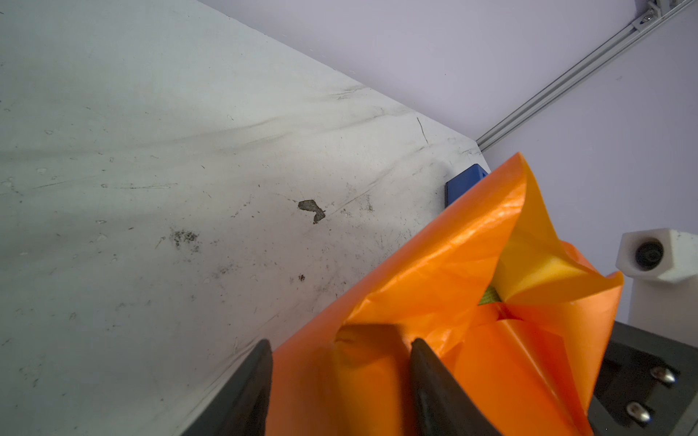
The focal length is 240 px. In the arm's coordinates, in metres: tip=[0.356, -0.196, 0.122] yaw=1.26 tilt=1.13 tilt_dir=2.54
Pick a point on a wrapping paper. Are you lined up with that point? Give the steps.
Wrapping paper: pixel (522, 348)
Going straight down, the gripper lands at: (342, 354)
Offset right in the image ≈ 0.087 m
Offset up in the image ≈ 0.004 m
Image right, in the arm's axes = (cos(yaw), sin(yaw)) = (cos(1.26), sin(1.26)) = (0.306, 0.952)
Image up, in the arm's axes = (-sin(yaw), cos(yaw)) = (-0.952, 0.306)
Move = offset right · image right + offset up · image up = 0.087 · (0.306, 0.952) + 0.004 · (-0.952, 0.306) = (0.023, 0.084) m
New position = tip + move = (0.356, -0.196) + (0.023, 0.084) = (0.379, -0.112) m
Length of the move = √(0.023² + 0.084²) = 0.087 m
Lined up (within 0.02 m)? 0.087 ≥ 0.02, so no
